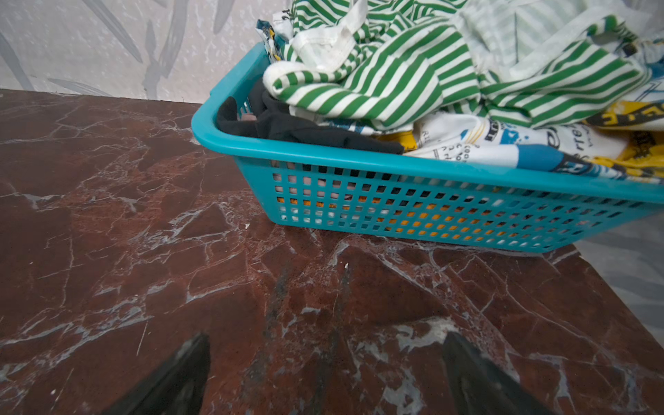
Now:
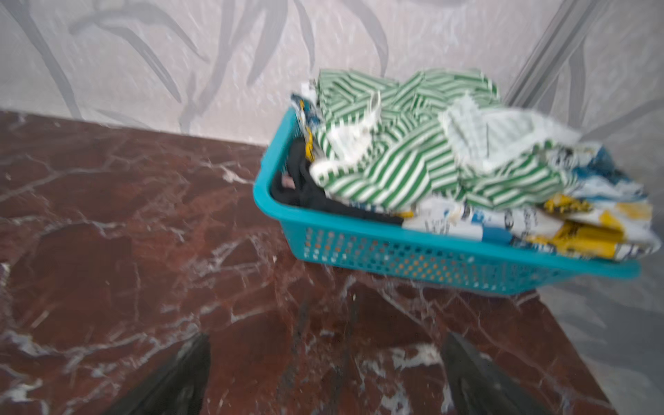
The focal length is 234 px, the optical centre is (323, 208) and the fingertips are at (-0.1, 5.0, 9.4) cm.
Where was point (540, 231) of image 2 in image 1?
[597, 153]
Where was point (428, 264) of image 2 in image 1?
[439, 216]
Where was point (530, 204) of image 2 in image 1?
[580, 121]
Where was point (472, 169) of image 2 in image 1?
[497, 77]
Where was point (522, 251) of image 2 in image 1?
[576, 178]
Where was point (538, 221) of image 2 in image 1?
[593, 141]
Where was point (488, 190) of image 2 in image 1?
[523, 99]
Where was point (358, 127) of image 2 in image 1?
[336, 30]
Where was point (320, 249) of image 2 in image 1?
[299, 205]
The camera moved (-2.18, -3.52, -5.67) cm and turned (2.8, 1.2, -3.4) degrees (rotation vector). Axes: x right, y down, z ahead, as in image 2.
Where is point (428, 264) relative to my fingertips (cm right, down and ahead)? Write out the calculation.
Match in image 1: (439, 216)
Lens distortion: small, but non-square pixels can throw off triangulation
Depth: about 24.5 cm
Right of the camera: about 11.0 cm
Down from the camera: about 5.5 cm
From the fingertips = (right, down, depth) - fingertips = (11.0, 5.5, 24.5) - (-0.1, 5.0, 9.4) = (11.1, 0.5, 15.1) cm
Would the fingertips close on that exact spot? no
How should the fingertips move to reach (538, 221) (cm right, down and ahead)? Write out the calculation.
Match in image 1: (593, 141)
Lens distortion: small, but non-square pixels can throw off triangulation
Depth: about 22.0 cm
Right of the camera = (x - centre x) * depth / focal length = (538 - 323) * 22.0 / 234 = 20.2 cm
Down from the camera = (y - centre y) * depth / focal length = (221 - 208) * 22.0 / 234 = 1.2 cm
From the fingertips = (right, down, depth) - fingertips = (20.2, 1.2, 22.0) - (-0.1, 5.0, 9.4) = (20.3, -3.8, 12.6) cm
Would the fingertips close on that exact spot? no
